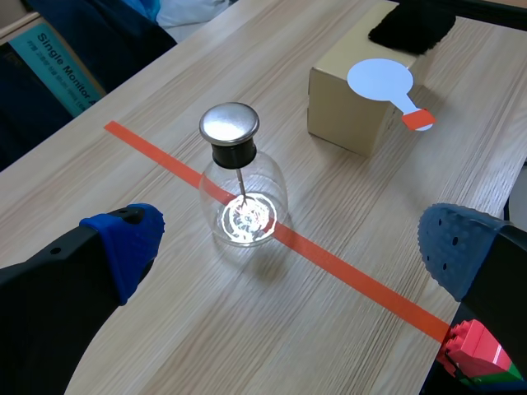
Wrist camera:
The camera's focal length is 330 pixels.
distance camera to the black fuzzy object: 38.0 centimeters
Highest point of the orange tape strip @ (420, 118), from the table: 10.4 centimeters
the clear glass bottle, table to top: 15.4 centimeters
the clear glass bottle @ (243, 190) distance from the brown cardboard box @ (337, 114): 17.1 centimeters
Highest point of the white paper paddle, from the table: 10.5 centimeters
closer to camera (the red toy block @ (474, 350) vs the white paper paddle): the red toy block
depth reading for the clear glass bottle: 31.2 centimeters
